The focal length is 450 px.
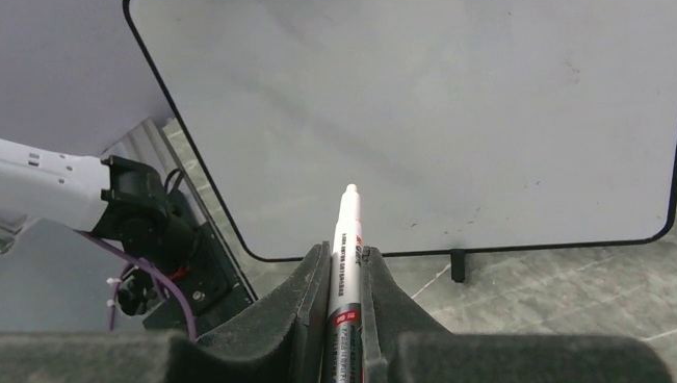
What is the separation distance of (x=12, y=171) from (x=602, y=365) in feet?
1.593

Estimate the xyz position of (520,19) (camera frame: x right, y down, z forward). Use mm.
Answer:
(129, -122, 313)

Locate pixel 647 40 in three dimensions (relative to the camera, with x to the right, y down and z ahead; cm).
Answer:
(21.3, -10.5, 29.9)

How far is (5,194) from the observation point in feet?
1.363

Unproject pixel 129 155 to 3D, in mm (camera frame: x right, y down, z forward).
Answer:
(-336, -58, 746)

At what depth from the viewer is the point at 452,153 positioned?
1.250ft

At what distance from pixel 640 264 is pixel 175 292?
47.3 cm

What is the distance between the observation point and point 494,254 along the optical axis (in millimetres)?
443

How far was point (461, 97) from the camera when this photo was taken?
1.159 feet

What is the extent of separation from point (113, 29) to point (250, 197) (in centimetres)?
41.3

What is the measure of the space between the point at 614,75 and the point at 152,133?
66.9 centimetres

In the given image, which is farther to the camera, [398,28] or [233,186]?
[233,186]

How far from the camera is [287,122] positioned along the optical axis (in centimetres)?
39.4

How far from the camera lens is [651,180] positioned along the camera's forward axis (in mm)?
349

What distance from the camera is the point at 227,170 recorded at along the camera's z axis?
430mm

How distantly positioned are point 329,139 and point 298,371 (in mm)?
329

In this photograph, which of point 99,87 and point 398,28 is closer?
point 398,28

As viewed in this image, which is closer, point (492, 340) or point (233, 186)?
point (492, 340)

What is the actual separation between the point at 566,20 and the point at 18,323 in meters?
0.752

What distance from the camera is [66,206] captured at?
17.47 inches

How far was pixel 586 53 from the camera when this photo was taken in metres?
0.314

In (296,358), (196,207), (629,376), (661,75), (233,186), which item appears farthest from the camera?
(196,207)

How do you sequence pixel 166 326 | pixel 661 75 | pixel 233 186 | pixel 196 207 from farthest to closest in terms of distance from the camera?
pixel 196 207 → pixel 166 326 → pixel 233 186 → pixel 661 75
